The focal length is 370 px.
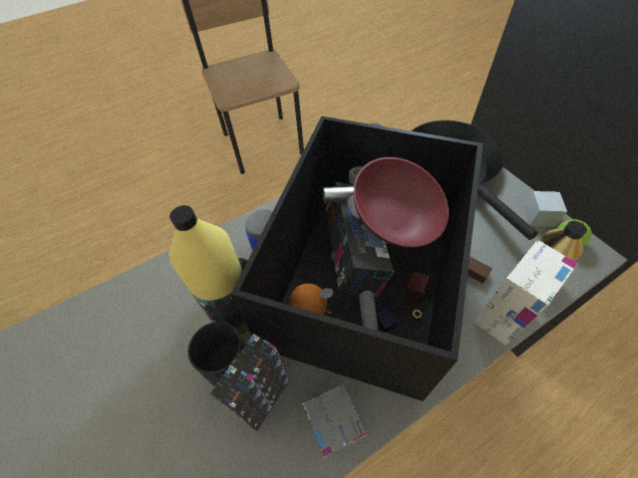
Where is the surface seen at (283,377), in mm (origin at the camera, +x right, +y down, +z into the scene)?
(-58, 227, 609)

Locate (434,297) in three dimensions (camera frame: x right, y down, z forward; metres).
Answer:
(0.225, 0.114, 0.728)

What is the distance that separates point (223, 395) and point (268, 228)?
23.9 centimetres

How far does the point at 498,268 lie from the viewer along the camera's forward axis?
76.2 cm

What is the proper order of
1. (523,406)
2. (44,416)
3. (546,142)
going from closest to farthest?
(44,416) < (546,142) < (523,406)

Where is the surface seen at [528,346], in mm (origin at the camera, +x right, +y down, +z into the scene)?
(807, 412, 1434)

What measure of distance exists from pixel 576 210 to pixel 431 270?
53.5 centimetres

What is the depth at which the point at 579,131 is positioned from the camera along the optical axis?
89.5 centimetres

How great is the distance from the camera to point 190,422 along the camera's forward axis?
0.618 meters

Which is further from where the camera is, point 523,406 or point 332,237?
point 523,406

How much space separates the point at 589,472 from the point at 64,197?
108.97 inches

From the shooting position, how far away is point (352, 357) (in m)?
0.555

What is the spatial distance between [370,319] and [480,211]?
41.6cm

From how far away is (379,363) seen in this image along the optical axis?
21.32 inches

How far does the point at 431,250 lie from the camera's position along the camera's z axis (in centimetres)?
79.0

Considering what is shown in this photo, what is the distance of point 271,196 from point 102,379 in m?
1.517

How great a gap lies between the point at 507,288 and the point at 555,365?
4.022 feet

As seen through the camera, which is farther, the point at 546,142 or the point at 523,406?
the point at 523,406

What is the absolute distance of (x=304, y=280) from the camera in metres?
0.761

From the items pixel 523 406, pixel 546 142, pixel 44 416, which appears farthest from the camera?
pixel 523 406

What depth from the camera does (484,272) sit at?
2.405 ft

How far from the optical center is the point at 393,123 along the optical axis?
2417 millimetres

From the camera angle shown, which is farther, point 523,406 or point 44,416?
point 523,406
